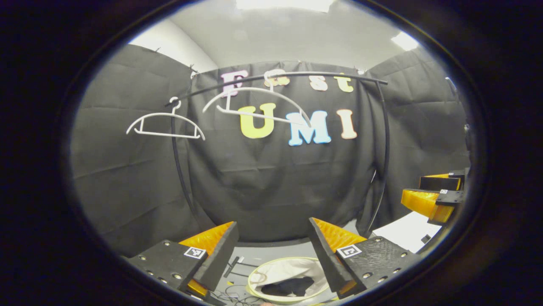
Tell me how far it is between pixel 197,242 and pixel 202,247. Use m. 0.010 m
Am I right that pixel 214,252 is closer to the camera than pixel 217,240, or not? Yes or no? yes
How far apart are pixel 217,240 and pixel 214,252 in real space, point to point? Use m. 0.023 m
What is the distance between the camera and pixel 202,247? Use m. 0.074 m
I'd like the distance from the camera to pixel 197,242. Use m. 0.080 m
